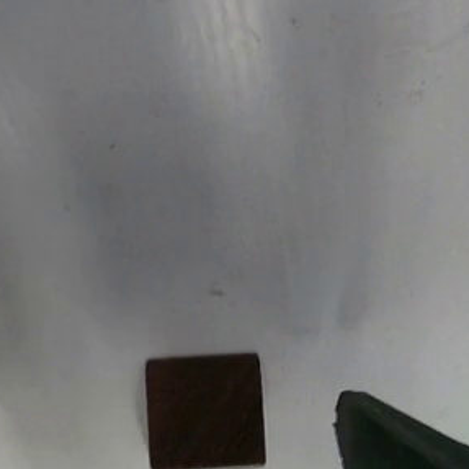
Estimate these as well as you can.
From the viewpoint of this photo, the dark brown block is 0.163 m away.
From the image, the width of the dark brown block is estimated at 0.029 m.
